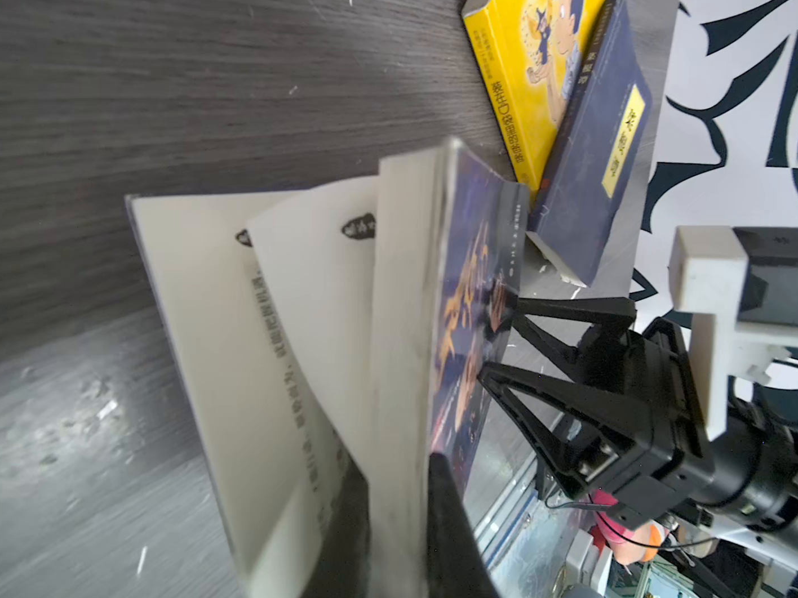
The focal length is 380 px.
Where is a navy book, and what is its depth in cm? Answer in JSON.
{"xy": [589, 163], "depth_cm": 30.2}
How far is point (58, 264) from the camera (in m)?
0.099
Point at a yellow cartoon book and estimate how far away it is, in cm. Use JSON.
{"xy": [533, 4], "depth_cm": 21.3}
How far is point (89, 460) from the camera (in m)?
0.113
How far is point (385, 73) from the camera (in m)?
0.166
